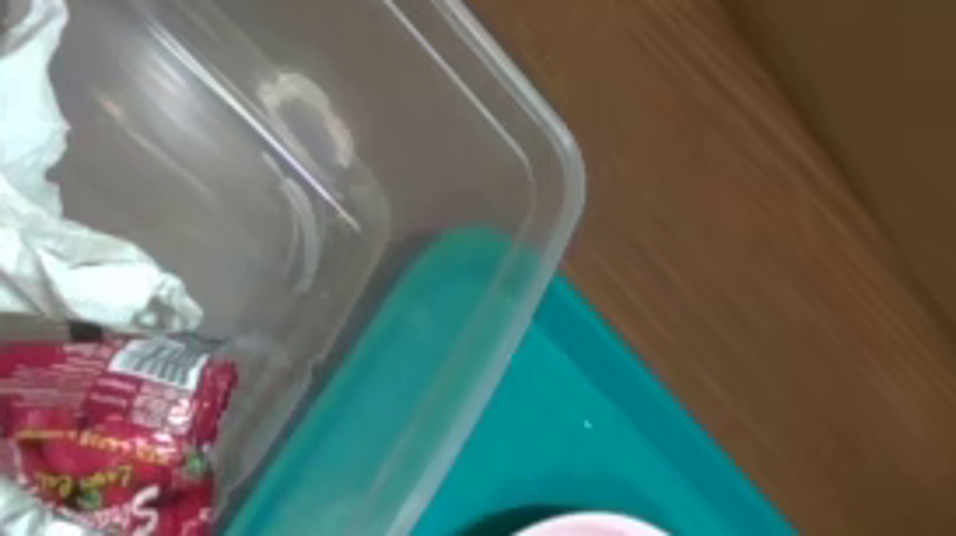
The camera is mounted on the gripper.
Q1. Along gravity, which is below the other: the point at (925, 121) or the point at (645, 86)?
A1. The point at (645, 86) is lower.

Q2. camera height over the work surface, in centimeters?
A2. It's 34 cm up.

